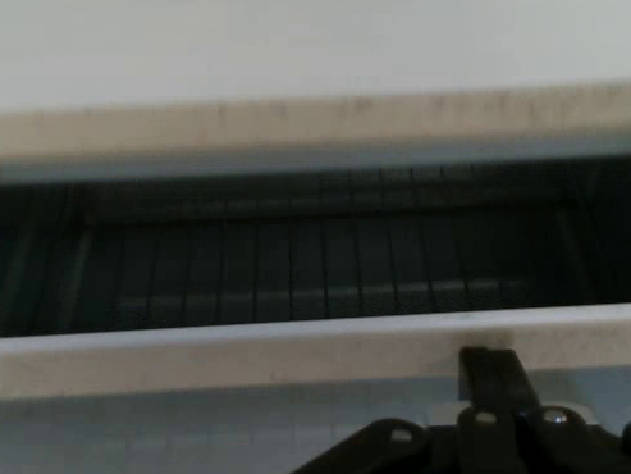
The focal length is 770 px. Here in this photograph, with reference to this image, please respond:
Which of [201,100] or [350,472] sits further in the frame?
[201,100]

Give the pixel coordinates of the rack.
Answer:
(301, 261)

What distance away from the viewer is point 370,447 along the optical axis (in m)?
0.127

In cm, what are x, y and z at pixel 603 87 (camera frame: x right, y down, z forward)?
(8.4, -4.3, 22.5)

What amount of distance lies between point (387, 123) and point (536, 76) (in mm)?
45

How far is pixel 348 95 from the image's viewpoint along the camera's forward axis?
226 millimetres

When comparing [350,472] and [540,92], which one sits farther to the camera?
[540,92]

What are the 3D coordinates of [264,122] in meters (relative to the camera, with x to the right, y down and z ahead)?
(-0.015, -0.034, 0.230)

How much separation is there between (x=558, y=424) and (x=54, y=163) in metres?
0.169

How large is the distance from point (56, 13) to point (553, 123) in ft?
0.533

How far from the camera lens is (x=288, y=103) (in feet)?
0.743

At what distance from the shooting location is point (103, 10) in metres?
0.261

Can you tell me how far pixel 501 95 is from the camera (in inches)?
8.89

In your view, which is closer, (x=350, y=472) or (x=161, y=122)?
(x=350, y=472)

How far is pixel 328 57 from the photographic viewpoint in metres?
0.236

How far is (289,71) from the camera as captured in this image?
23.2 centimetres

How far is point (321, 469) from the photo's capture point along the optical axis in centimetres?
12.1

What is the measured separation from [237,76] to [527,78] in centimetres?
8.5
